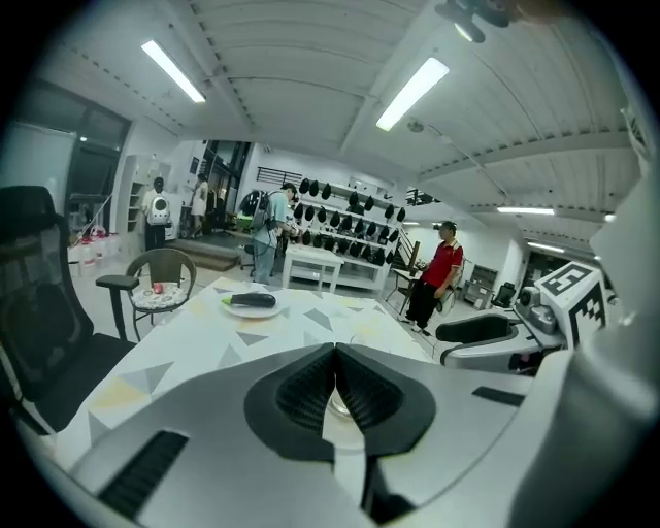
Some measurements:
How much farther pixel <377, 242> is than pixel <437, 282> from the camera: 3.4 ft.
Seen from the camera, pixel <233, 249> lies at a depth of 9.5 ft.
Pixel <377, 242> and pixel <374, 140> are 6.1 ft apart.
